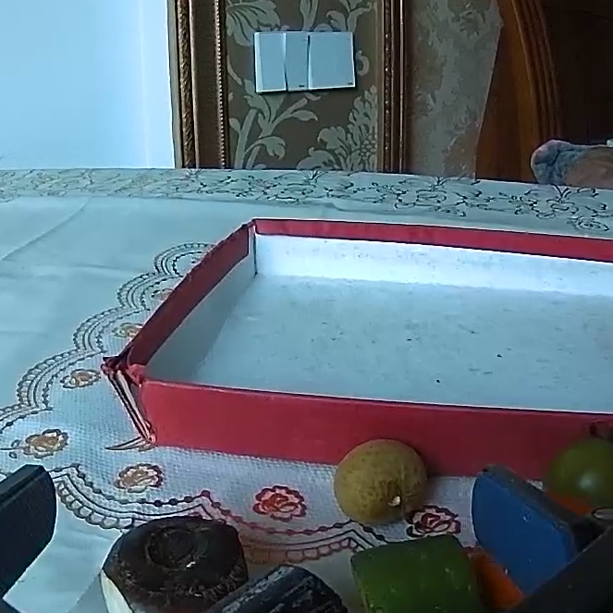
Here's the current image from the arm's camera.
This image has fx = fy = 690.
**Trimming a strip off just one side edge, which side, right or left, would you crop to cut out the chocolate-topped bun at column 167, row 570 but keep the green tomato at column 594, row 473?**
Left

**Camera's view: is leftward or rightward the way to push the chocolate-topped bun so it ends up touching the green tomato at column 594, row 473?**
Rightward

